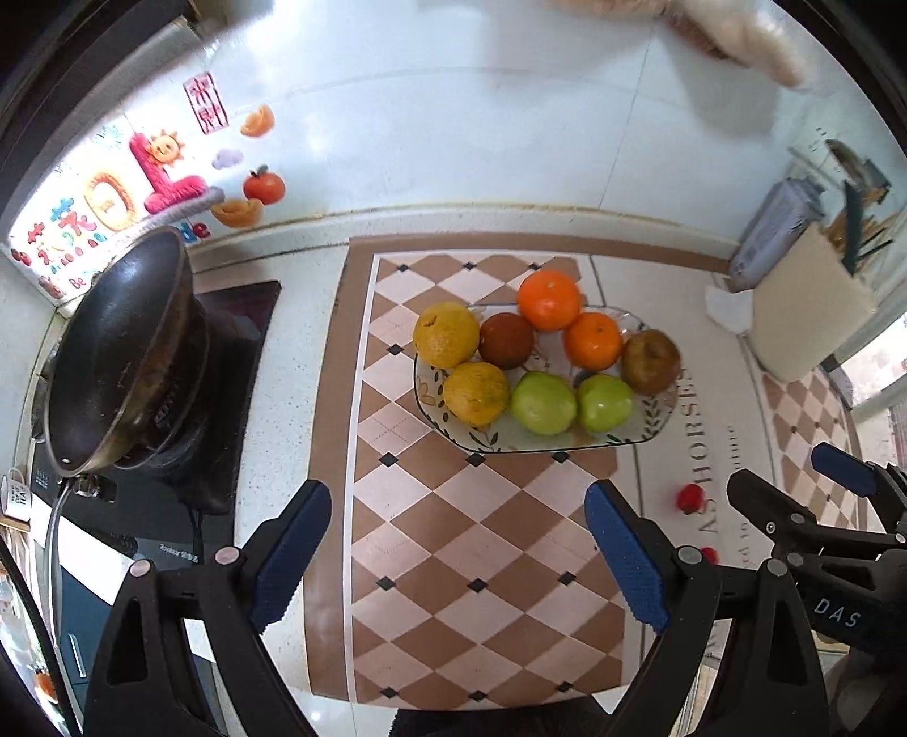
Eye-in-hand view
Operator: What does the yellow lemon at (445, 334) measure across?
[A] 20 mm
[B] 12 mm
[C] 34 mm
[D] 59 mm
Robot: D
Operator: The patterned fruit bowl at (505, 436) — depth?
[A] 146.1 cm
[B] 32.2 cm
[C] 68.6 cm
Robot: B
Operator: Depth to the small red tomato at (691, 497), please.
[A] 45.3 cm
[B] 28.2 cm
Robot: B
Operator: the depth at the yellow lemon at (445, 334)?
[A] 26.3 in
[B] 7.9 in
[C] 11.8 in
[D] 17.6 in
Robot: C
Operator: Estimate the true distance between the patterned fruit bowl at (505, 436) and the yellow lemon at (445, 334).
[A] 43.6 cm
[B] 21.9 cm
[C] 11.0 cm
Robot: C
